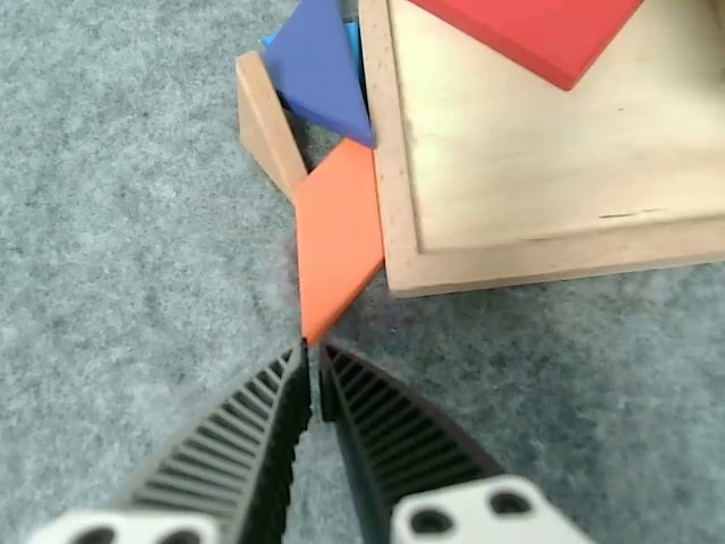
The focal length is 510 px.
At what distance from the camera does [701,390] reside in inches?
5.01

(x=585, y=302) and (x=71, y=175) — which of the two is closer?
(x=585, y=302)

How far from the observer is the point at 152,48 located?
0.175 metres

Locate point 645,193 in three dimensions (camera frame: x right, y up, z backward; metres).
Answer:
(0.077, 0.019, -0.136)

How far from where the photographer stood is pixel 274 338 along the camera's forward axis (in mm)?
144

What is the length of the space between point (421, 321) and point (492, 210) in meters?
0.036

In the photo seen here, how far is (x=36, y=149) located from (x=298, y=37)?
9.2 cm

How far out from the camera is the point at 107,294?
0.153 m

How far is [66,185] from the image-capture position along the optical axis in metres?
0.164

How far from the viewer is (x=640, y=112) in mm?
142

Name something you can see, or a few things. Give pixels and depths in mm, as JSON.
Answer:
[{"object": "wooden tray", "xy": [532, 255], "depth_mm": 134}]

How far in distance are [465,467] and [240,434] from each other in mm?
40

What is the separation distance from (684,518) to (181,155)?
16.9 centimetres

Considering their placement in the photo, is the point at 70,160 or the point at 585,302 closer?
the point at 585,302

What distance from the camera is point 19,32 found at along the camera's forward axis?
182 mm

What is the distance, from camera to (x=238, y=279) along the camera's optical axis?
15.0 centimetres

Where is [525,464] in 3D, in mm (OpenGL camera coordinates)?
(43, -49, -128)
